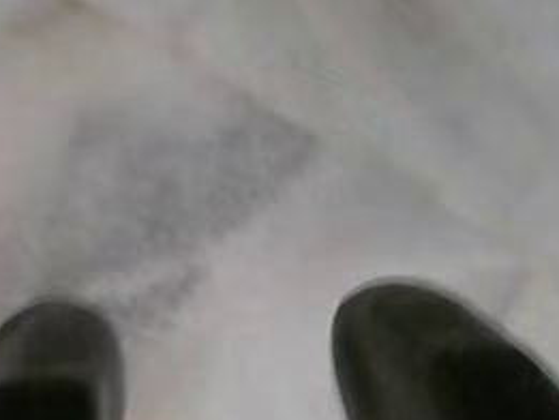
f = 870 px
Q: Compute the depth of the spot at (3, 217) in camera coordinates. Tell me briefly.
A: Maybe 62.8 cm.
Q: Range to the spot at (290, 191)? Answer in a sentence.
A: That's 65.6 cm.
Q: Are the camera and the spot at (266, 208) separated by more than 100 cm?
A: No.
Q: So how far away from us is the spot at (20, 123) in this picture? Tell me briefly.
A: Estimated at 64.3 cm.
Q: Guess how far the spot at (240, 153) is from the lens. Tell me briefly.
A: 65.7 cm, roughly.
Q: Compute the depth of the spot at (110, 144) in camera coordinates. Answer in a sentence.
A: I'd say 64.8 cm.
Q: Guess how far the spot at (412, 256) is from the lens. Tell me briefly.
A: Depth: 65.7 cm.
